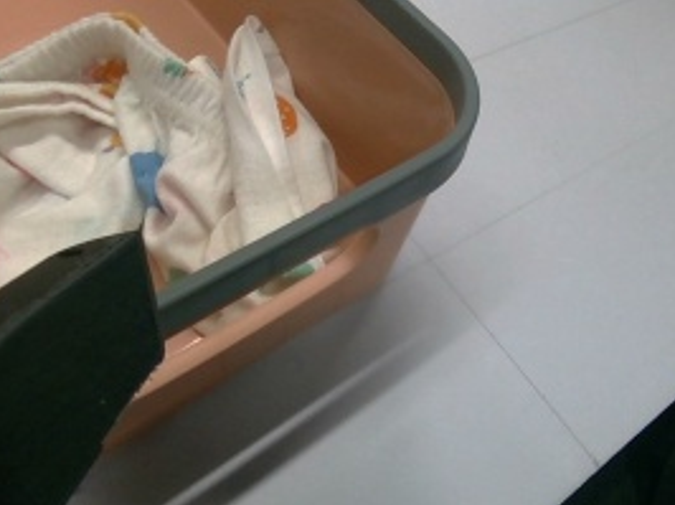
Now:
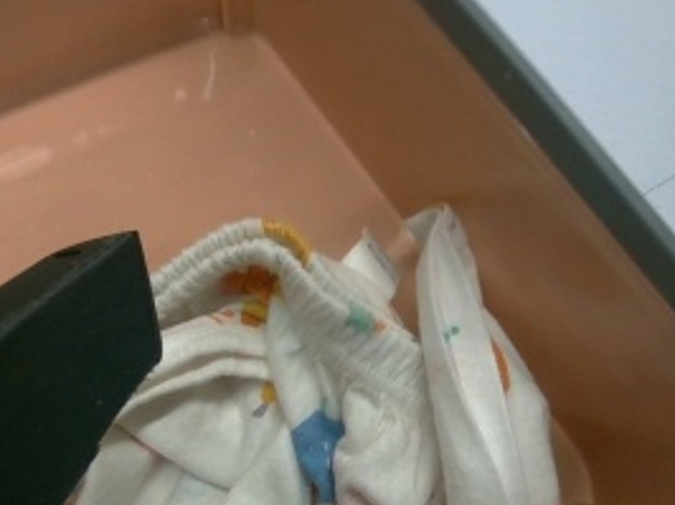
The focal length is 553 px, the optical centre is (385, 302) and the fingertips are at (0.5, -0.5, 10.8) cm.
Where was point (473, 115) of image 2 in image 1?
out of view
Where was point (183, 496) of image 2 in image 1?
[42, 202]
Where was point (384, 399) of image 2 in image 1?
[198, 130]
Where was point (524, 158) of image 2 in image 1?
out of view
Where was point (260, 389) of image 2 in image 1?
[110, 136]
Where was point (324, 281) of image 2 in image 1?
[150, 42]
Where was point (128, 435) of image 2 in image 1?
out of view
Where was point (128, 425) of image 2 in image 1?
[0, 147]
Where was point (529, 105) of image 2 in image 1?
out of view
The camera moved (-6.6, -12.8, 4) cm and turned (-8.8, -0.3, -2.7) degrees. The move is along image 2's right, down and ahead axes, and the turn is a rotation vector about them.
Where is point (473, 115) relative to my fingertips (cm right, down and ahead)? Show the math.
In image 1: out of view, so can't triangulate
Estimated depth ~ 15.3 cm
Right of the camera = (x - centre x) * depth / focal length = (473 - 385) * 15.3 / 553 = 2.4 cm
Down from the camera = (y - centre y) * depth / focal length = (115 - 302) * 15.3 / 553 = -5.2 cm
From the fingertips = (right, down, depth) - fingertips = (2.4, -5.2, 15.3) - (0.5, -0.5, 10.8) = (1.9, -4.7, 4.5) cm
Is that point where the fingertips would close? no
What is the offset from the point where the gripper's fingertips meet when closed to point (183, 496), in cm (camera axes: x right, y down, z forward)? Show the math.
In image 1: (42, 202)
Lens distortion: small
Corrected for the turn = (42, 202) rotated by (8.8, 0.3, 2.7) degrees = (39, 95)
Shift in y = 95 - 496 = -401 px
Pixels from centre = 95 - 302 = -207 px
Depth = (focal length * move down - pixels from centre * move ahead) / shift = (553 * (-12.8) - (-207) * 4) / (-401) = (-7078.4 - (-828)) / (-401) = -6250.4 / (-401) = 15.6 cm
Right of the camera = (x - centre x) * depth / focal length = (183 - 385) * 15.6 / 553 = -5.7 cm
Down from the camera = (y - centre y) * depth / focal length = (496 - 302) * 15.6 / 553 = 5.5 cm
From the fingertips = (right, down, depth) - fingertips = (-5.7, 5.5, 15.6) - (0.5, -0.5, 10.8) = (-6.2, 6.0, 4.8) cm
Is that point where the fingertips would close? no
